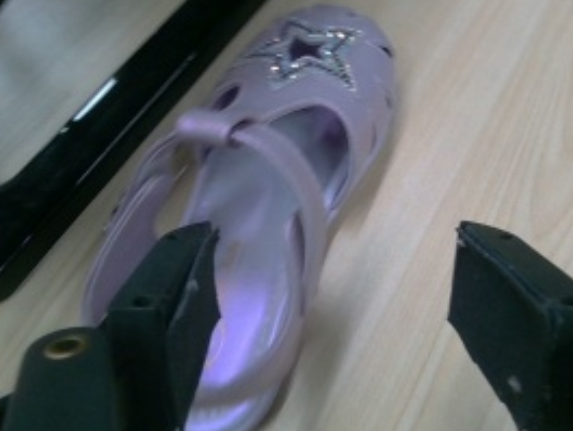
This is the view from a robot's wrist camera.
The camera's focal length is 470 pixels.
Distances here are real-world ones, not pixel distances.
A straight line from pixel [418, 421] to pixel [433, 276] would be 52 mm long.
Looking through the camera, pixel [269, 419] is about 160 mm away.
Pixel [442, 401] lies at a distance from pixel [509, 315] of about 92 mm.
